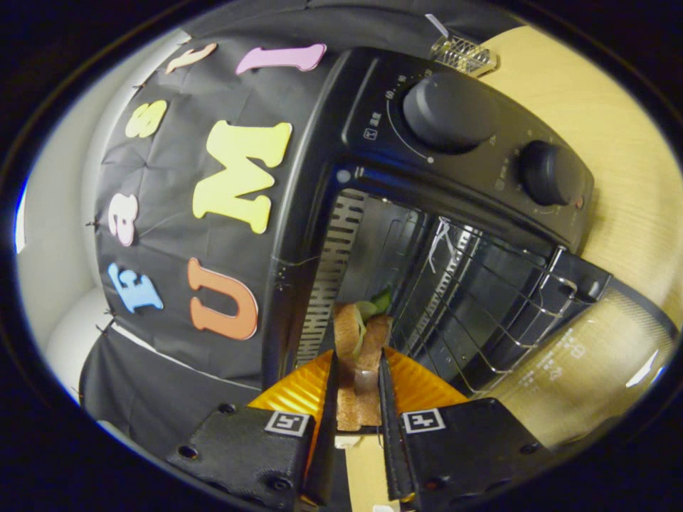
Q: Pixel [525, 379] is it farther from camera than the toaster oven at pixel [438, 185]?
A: Yep
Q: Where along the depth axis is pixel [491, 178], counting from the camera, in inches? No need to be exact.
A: 3 in
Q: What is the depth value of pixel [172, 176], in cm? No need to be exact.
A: 63 cm
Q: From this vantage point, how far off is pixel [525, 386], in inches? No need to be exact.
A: 4 in
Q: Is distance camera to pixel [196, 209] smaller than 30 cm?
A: Nope
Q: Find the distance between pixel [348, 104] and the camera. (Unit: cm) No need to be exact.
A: 7 cm
